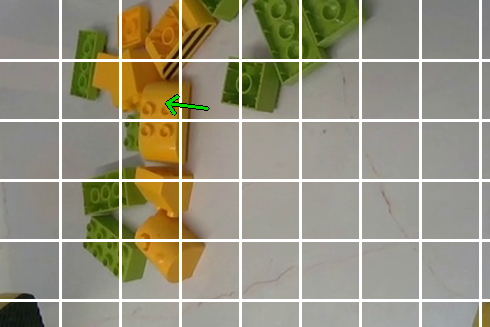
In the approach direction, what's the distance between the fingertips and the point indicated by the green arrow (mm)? 257 mm
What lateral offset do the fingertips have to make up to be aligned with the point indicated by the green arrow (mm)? 64 mm left
